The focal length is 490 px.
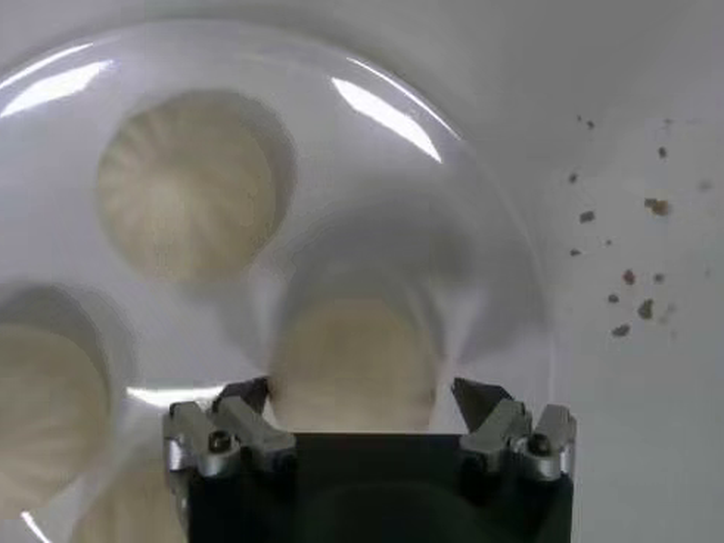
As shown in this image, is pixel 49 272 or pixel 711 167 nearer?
pixel 49 272

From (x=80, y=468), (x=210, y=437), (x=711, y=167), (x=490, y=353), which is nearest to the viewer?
(x=210, y=437)

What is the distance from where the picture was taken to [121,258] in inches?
9.06

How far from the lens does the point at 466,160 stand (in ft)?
0.777

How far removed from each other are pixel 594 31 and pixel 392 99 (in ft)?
0.409

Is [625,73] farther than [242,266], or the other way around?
[625,73]

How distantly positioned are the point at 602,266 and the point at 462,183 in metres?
0.093

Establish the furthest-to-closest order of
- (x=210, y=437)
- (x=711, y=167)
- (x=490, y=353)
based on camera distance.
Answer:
1. (x=711, y=167)
2. (x=490, y=353)
3. (x=210, y=437)

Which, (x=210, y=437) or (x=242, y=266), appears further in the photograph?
(x=242, y=266)

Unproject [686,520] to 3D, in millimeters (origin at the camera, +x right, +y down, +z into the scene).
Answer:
(177, 136, 272)

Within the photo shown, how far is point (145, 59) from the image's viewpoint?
217 millimetres

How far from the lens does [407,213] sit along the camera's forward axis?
0.245 meters

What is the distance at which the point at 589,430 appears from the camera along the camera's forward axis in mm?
266

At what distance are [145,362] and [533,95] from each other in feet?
0.789

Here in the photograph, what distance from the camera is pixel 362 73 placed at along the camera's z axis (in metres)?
0.228

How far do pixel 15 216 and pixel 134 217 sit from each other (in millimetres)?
62

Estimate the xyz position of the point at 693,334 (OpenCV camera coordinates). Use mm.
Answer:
(181, 34, 273)

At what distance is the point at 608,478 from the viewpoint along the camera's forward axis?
26.7 centimetres

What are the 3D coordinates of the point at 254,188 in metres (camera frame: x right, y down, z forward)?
(-0.049, -0.037, 0.218)

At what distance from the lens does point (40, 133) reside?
0.704ft

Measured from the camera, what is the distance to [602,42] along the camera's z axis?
26.7cm

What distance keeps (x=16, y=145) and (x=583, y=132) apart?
27.9 centimetres

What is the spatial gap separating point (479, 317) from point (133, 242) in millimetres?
169
